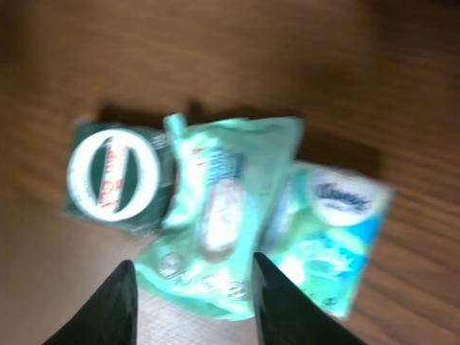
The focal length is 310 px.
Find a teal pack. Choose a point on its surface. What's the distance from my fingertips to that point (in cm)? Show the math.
Where the fingertips would meet: at (185, 285), depth ≈ 9.5 cm
Teal pack: at (234, 152), depth ≈ 16.9 cm
Forward = object depth − fingertip depth = 16.9 − 9.5 = 7.4 cm
Right of the fingertips ≈ 2.6 cm
Down from the fingertips ≈ -4.5 cm
Distance = √(forward² + right² + down²) = √(7.4² + 2.6² + (-4.5)²) = 9.0 cm
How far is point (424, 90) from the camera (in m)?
0.18
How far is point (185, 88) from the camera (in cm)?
20.7
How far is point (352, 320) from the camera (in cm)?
18.8
